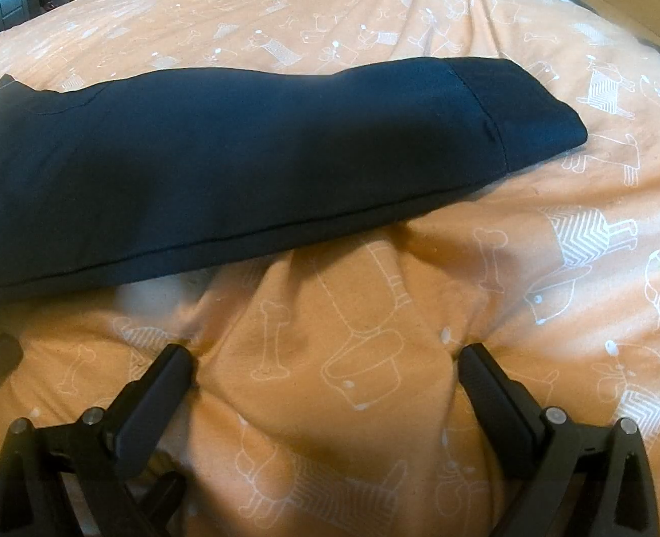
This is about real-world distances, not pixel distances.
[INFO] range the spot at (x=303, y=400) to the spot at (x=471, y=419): 53 mm
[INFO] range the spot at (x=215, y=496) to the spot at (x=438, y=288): 100 mm
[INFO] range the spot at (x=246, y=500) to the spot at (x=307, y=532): 21 mm
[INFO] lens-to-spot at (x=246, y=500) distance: 73 mm
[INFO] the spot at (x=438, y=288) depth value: 100 mm
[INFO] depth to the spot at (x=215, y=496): 74 mm
